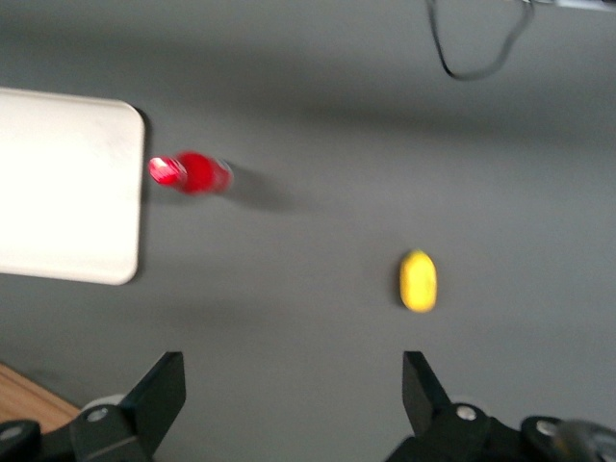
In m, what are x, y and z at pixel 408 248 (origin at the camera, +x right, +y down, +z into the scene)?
(0.146, 0.026, 0.565)

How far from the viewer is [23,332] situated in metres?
0.57

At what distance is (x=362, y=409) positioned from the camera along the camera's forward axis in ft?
1.95

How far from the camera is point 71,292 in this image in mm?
565

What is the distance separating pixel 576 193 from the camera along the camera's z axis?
55.9 centimetres

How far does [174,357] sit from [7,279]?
0.60 m

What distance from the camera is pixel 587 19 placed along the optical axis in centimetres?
53.0

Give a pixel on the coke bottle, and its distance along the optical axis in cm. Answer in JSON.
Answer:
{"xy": [190, 173], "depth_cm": 40.4}

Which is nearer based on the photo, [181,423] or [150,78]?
[150,78]

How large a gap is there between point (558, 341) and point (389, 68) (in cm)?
50.1

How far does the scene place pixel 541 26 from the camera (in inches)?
20.85

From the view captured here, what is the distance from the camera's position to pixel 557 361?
1.938 feet

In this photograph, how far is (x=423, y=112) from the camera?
0.54 meters

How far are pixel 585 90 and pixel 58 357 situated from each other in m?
0.90

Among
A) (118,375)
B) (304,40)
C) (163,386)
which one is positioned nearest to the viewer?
(163,386)

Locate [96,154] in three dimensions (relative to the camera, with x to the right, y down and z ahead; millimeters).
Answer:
(-317, -113, 541)

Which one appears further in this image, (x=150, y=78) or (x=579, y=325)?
(x=579, y=325)

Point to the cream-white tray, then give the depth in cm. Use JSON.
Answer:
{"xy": [57, 192], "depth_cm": 54.6}

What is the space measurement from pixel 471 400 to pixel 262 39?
64.3 cm
